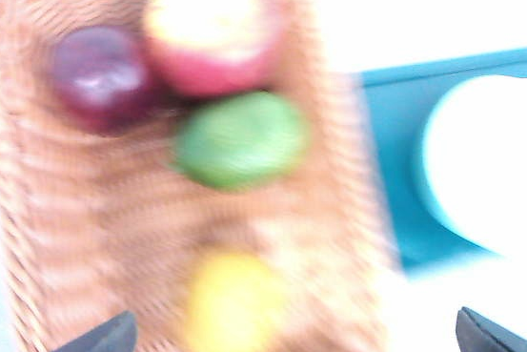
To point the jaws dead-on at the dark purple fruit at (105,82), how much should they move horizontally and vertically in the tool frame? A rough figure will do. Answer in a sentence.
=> To center the dark purple fruit at (105,82) on the tool axis, the gripper moves 11 cm to the left and 6 cm up.
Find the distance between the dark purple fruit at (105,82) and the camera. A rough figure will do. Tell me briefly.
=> 24 cm, roughly.
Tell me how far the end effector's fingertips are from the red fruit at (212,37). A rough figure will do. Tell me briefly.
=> Around 18 cm to the red fruit at (212,37).
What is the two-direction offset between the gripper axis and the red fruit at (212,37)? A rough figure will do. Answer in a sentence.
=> To line the gripper up with the red fruit at (212,37) in its own frame, it should move 5 cm to the left and 8 cm up.
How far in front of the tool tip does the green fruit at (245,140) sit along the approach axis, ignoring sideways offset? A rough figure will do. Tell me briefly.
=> Roughly 15 cm.
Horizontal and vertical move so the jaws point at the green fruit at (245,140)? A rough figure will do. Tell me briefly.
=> Approximately 3 cm to the left and 2 cm up.
